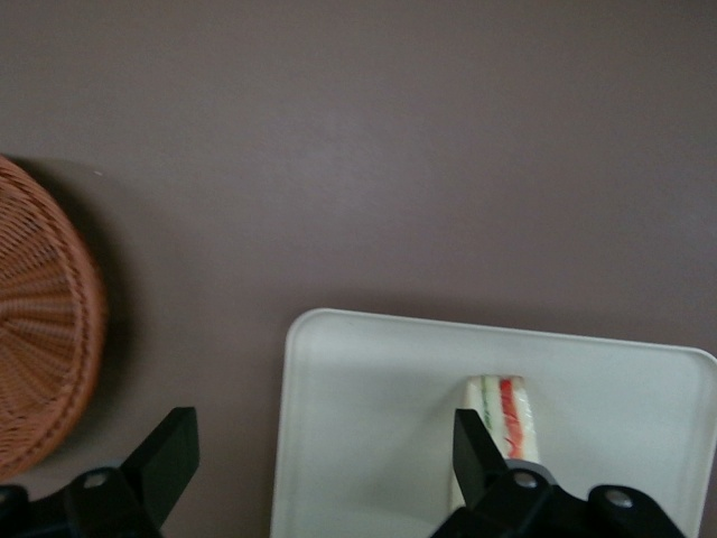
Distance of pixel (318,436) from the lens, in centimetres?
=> Maybe 39.5cm.
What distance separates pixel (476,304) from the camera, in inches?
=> I'd say 14.9in.
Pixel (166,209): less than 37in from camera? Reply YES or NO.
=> YES
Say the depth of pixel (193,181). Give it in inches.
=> It's roughly 14.9in from the lens.
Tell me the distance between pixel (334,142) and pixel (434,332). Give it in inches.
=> Around 7.3in, point to point.
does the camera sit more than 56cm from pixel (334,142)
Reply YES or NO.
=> NO
